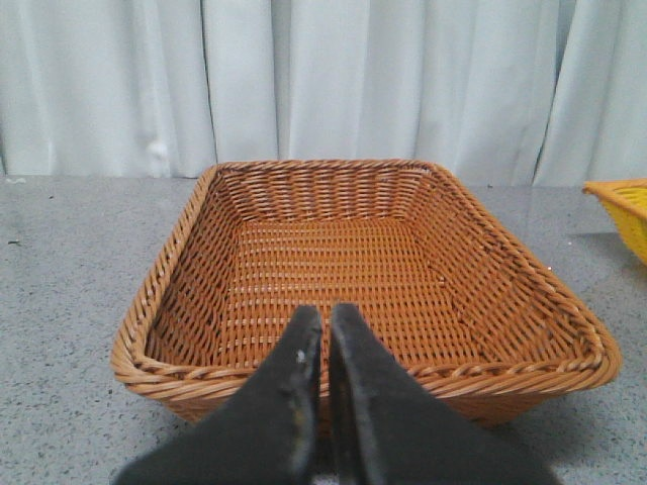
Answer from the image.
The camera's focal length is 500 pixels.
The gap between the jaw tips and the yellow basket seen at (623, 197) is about 43.1 cm.
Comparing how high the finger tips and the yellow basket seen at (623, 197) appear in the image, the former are lower.
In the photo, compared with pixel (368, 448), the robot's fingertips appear higher.
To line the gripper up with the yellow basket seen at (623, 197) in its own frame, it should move 27.2 cm to the right and 6.5 cm down.
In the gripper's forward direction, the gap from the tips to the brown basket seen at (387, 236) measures 34.7 cm.
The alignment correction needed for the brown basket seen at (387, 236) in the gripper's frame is 6.6 cm to the right and 11.0 cm down.
